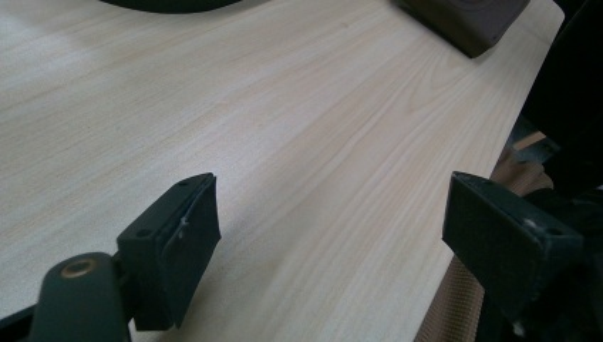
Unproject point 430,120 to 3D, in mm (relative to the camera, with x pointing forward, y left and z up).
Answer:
(218, -91, 36)

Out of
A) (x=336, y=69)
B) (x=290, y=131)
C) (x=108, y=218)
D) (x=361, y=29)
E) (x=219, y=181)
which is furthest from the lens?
(x=361, y=29)

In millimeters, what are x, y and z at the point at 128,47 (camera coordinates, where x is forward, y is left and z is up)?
(156, 88, 63)

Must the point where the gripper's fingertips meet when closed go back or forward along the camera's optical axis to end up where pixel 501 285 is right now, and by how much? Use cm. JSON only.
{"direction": "back", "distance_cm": 3.8}

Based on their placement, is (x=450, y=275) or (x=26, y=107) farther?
(x=450, y=275)

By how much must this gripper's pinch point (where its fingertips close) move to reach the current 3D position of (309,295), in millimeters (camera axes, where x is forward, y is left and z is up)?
(21, 6, -47)

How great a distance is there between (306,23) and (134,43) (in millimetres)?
113

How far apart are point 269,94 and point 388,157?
0.080 meters

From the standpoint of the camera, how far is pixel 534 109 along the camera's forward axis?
3.872 feet

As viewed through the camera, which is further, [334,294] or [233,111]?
[233,111]

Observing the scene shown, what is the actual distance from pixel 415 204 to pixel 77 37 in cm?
19.7

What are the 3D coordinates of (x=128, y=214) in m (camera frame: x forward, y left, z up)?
(0.123, 0.069, -0.017)

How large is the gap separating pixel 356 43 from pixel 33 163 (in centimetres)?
20.2

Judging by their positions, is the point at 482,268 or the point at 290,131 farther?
the point at 290,131

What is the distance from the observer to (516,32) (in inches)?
13.65

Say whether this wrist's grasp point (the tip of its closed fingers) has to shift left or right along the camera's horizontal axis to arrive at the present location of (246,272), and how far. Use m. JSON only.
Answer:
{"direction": "left", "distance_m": 0.033}

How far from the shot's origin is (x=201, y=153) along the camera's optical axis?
0.146m

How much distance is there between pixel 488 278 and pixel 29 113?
17.6 cm

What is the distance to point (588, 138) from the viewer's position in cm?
39.9

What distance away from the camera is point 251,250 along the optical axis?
0.135 m

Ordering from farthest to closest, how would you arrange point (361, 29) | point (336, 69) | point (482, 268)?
point (361, 29)
point (336, 69)
point (482, 268)

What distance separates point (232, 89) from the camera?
169 millimetres

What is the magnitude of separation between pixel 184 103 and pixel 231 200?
2.19 inches

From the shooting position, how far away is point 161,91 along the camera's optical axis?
152 mm

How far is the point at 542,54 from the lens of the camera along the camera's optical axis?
34.5cm

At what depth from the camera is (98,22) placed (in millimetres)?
157

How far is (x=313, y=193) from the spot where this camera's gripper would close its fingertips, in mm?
45
